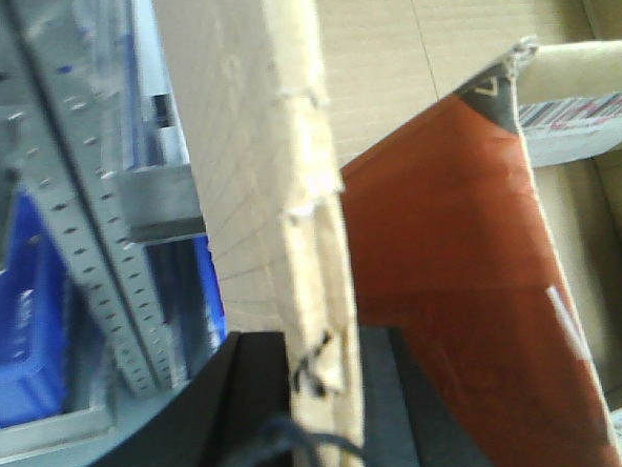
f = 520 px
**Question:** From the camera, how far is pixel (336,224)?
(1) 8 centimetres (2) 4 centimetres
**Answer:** (1) 8 centimetres

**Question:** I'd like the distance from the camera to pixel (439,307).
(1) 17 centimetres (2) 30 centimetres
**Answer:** (1) 17 centimetres

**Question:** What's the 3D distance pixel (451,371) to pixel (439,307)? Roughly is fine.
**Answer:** 2 centimetres.

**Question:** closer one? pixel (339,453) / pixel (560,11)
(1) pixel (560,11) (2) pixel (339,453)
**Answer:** (2) pixel (339,453)

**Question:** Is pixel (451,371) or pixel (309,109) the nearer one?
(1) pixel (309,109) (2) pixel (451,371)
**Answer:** (1) pixel (309,109)

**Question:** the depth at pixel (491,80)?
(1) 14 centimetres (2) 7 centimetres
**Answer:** (1) 14 centimetres

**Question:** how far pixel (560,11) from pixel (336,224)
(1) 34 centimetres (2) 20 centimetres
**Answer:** (1) 34 centimetres

